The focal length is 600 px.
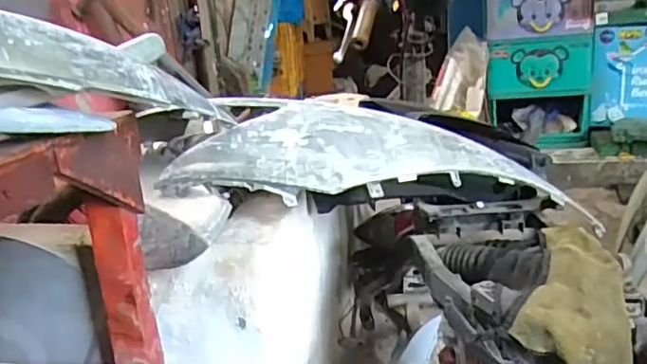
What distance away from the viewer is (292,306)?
0.938 m

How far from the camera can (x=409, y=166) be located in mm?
836

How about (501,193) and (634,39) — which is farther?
(634,39)

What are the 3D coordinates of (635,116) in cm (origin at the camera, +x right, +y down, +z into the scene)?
(114.7, -24.3, 219.8)

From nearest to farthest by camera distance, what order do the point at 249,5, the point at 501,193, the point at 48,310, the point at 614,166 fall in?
the point at 48,310 → the point at 501,193 → the point at 614,166 → the point at 249,5

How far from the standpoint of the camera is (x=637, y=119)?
2.188 m

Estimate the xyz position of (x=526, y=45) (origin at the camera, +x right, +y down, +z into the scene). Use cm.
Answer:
(76.7, -51.9, 226.3)

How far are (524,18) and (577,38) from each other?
0.209 meters

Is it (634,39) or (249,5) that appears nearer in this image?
(634,39)

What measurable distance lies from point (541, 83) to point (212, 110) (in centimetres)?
179.5

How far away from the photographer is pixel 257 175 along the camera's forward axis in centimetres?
83.2

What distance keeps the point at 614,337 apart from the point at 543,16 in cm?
185.9

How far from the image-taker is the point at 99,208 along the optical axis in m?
0.774

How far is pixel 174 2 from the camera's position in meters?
2.163

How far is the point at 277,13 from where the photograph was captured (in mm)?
2745

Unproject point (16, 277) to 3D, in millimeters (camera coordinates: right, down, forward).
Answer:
(-471, 146, 916)

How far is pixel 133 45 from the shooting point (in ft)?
2.511

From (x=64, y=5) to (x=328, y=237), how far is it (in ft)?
3.412

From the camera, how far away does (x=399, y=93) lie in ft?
5.084

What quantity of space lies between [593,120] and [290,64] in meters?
1.387

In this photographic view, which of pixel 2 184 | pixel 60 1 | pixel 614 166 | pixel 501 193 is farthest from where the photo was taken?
pixel 614 166

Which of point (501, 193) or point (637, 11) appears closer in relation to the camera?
point (501, 193)

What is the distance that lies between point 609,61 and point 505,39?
0.396 metres
